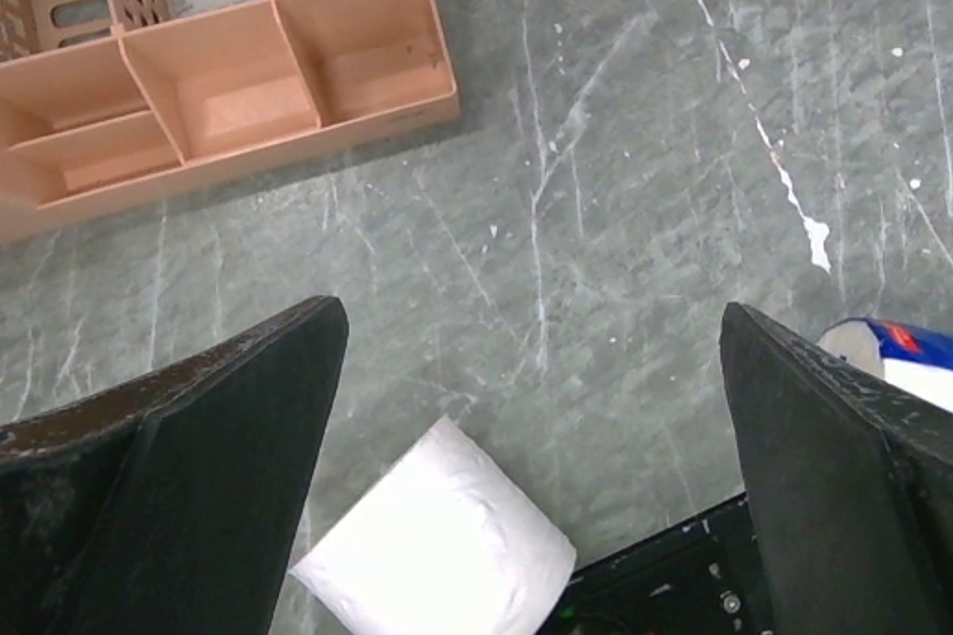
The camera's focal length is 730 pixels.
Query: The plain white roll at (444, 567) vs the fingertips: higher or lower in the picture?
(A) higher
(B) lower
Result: (B) lower
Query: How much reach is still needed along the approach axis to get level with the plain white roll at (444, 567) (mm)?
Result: 13 millimetres
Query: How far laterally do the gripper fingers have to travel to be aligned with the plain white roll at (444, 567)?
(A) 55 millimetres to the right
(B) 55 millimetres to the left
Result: (B) 55 millimetres to the left
